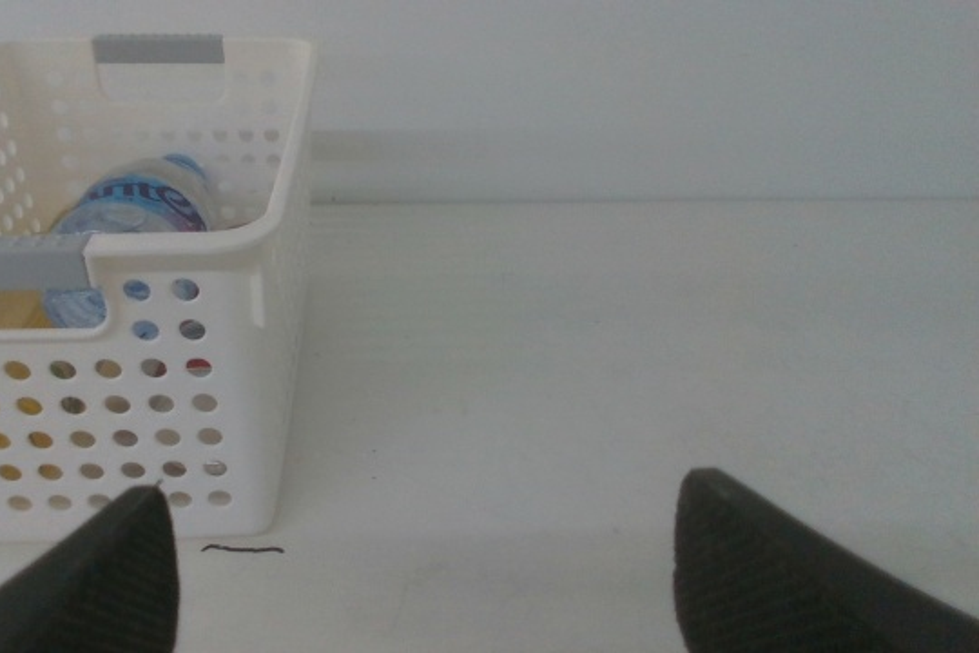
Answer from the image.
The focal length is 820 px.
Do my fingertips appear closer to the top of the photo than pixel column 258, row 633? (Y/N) Y.
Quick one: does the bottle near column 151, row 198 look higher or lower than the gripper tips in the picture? Higher.
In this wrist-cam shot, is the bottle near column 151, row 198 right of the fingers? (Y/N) N.
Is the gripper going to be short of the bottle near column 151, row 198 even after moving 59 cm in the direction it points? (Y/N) N.
